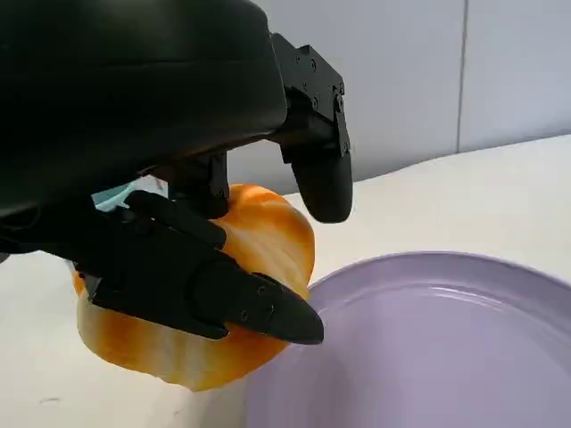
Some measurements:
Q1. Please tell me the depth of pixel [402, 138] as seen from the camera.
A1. 19.2 in

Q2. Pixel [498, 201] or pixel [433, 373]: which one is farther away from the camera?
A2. pixel [498, 201]

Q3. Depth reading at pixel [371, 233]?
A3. 14.0 in

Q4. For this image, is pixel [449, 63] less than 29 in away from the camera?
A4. yes

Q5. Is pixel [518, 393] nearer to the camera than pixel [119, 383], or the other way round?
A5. pixel [518, 393]

